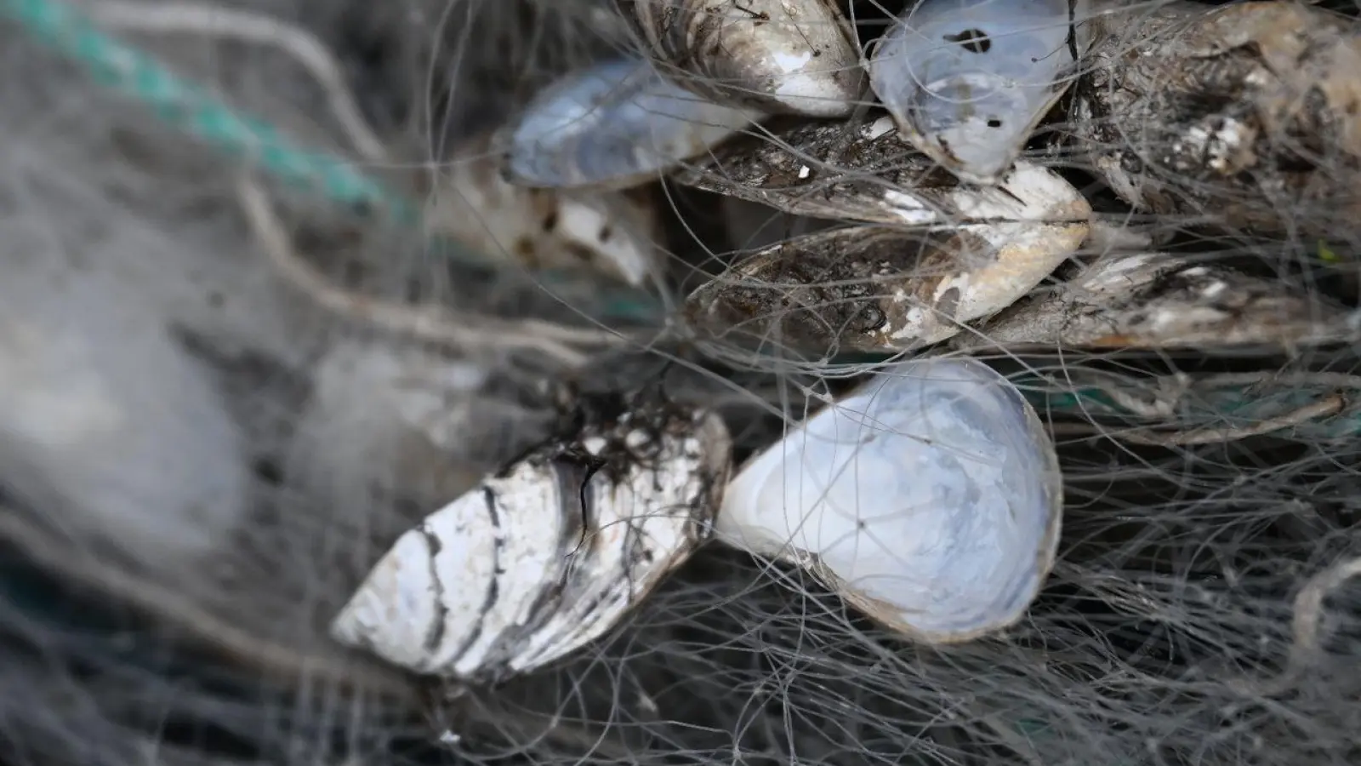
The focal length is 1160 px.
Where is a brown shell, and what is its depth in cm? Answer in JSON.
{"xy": [873, 179], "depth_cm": 7.2}
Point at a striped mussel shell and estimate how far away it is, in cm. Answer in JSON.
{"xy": [546, 546], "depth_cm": 8.0}
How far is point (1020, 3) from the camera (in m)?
0.074
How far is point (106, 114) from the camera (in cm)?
11.1
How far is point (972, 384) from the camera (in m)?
0.076
